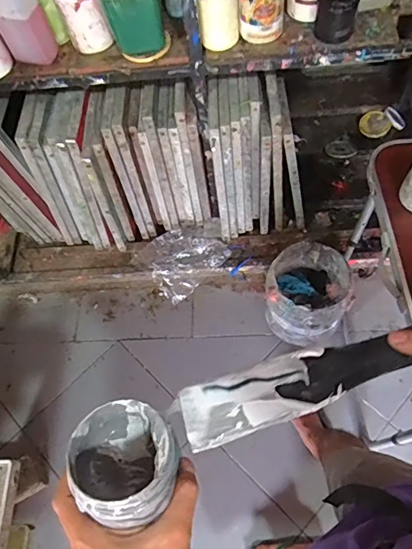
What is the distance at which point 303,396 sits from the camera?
0.34m

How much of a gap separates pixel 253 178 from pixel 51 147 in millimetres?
546

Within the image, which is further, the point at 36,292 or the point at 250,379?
the point at 36,292

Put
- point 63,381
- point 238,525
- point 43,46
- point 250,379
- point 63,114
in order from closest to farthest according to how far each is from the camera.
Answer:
point 250,379
point 43,46
point 63,114
point 238,525
point 63,381

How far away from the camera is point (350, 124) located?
1.73 meters

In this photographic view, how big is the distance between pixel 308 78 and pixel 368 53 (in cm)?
91.3

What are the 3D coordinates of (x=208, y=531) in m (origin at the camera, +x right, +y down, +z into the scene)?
(0.006, 0.733, 1.298)

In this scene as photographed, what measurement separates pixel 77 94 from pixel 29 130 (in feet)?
0.52

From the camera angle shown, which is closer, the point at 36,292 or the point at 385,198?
the point at 385,198

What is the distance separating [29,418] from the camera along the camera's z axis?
1.48 meters

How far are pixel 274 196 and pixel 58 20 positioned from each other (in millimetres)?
717

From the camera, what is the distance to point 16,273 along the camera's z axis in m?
1.58

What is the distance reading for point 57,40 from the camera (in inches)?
40.98

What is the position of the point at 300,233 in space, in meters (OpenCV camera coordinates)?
(0.321, -0.138, 1.532)

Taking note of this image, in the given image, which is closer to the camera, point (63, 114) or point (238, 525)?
point (63, 114)

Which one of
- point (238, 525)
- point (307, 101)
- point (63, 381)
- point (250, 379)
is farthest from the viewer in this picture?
point (307, 101)

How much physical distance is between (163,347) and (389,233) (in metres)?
0.90

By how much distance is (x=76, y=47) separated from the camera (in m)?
1.03

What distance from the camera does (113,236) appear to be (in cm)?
147.2

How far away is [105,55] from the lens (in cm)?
102.1

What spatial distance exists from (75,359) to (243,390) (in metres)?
1.31

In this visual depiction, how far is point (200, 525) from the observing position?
130.5 centimetres

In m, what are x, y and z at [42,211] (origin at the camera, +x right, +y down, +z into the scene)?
(-0.506, -0.195, 1.417)
